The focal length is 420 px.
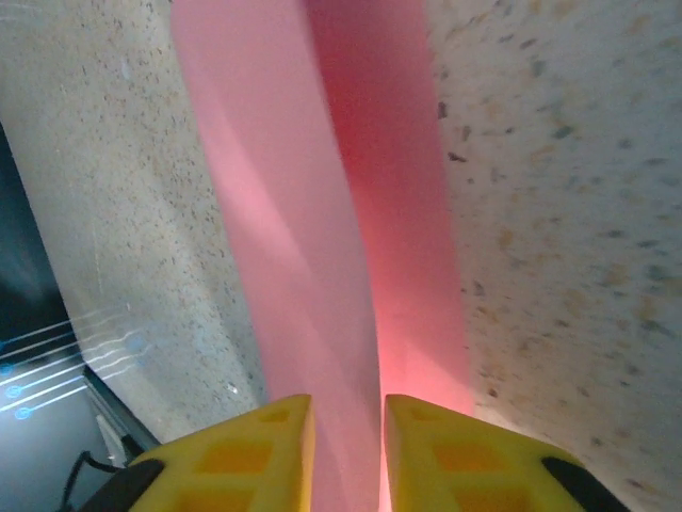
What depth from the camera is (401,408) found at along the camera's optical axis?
0.268ft

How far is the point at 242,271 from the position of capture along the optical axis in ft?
0.56

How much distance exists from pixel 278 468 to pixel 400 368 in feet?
0.20

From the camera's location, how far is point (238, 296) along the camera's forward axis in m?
0.18

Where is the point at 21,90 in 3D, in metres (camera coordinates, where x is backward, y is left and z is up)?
(-0.376, 0.292, 0.155)

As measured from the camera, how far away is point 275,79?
122 mm

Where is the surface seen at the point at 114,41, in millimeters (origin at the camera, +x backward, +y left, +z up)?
(-196, 108, 104)

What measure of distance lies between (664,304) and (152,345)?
1.009 feet

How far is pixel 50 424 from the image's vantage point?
63.2 cm

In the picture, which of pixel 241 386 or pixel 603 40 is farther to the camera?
pixel 241 386

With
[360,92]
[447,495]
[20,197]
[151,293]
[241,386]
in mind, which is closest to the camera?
[447,495]

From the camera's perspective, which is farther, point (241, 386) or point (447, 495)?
point (241, 386)

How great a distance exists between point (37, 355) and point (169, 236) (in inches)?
21.97

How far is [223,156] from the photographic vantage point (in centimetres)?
15.4

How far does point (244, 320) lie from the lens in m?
0.18

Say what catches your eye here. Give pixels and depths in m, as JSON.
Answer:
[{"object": "paper", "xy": [277, 213], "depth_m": 0.140}]

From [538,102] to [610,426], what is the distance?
2.47 inches

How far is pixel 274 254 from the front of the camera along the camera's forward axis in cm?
14.9
